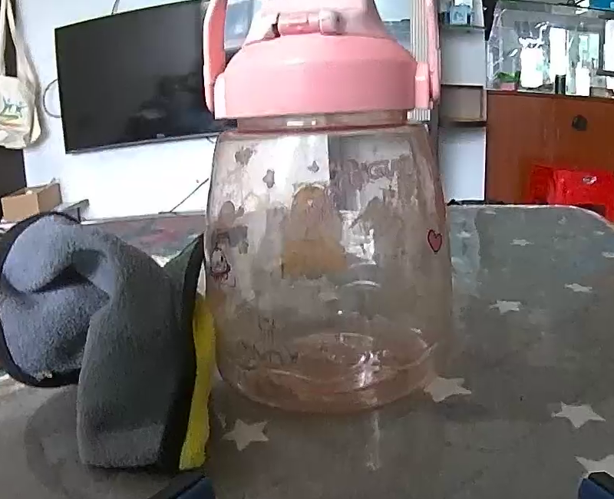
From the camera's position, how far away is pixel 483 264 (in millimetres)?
479

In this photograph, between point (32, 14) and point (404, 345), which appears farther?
point (32, 14)

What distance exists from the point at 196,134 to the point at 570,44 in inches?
71.65

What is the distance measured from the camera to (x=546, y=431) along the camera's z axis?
239 mm

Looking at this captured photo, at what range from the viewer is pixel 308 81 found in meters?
0.23

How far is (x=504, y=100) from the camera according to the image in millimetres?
2378

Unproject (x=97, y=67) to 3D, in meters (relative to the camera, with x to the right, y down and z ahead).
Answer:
(-1.023, -0.891, 2.551)

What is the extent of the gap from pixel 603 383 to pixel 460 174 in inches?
89.39

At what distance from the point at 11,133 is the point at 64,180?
0.38 metres

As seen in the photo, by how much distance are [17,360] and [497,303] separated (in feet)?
1.04

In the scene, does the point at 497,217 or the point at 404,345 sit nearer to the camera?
the point at 404,345

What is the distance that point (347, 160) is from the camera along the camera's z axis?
23.8 centimetres

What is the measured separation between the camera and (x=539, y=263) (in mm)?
476

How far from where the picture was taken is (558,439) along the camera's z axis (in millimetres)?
231

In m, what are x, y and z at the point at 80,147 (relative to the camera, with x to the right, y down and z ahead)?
(-1.125, -0.531, 2.673)

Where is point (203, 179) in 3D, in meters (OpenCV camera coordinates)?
(-0.494, -0.339, 2.702)

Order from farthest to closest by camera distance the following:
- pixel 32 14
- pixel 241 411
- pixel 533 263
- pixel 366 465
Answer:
pixel 32 14 > pixel 533 263 > pixel 241 411 > pixel 366 465

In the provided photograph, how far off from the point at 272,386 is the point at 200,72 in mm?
2477

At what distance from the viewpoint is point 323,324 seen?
0.24 m

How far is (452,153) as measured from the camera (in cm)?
242.1

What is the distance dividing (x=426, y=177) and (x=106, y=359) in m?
0.16

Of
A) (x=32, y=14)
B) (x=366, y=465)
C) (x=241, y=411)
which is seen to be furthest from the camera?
(x=32, y=14)

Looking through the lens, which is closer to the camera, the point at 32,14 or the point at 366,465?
the point at 366,465
